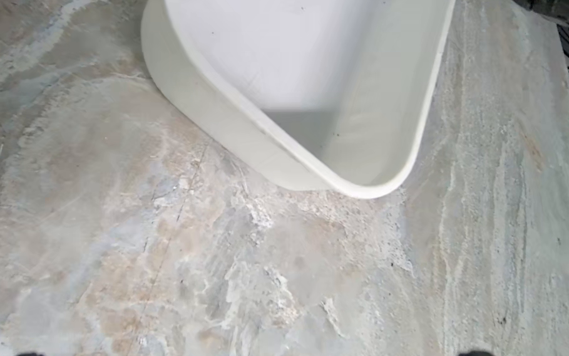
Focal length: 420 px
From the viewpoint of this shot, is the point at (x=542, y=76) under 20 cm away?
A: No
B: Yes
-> A: No
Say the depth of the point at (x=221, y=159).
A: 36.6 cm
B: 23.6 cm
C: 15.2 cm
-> B: 23.6 cm
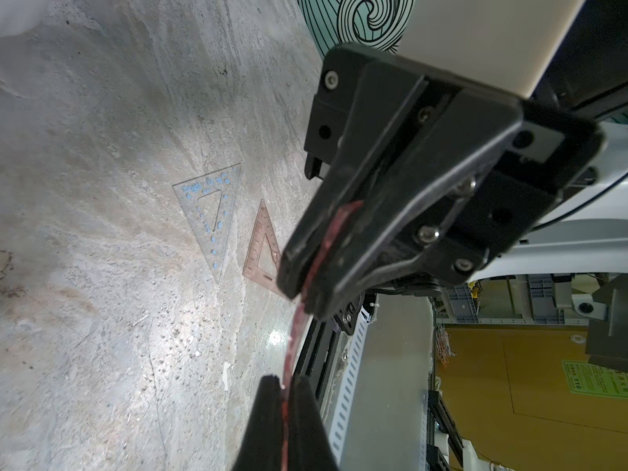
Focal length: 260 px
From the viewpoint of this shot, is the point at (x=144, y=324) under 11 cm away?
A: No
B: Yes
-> A: No
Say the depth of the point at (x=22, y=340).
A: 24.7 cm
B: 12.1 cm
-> B: 12.1 cm
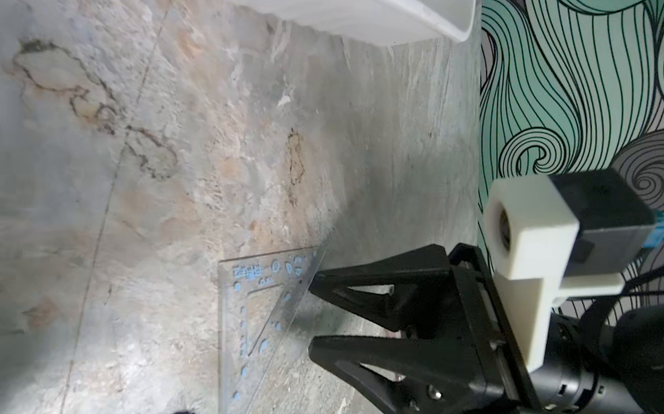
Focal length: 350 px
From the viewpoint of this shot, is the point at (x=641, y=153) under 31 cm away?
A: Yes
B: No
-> B: No
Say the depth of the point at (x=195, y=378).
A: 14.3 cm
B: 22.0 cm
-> A: 14.3 cm
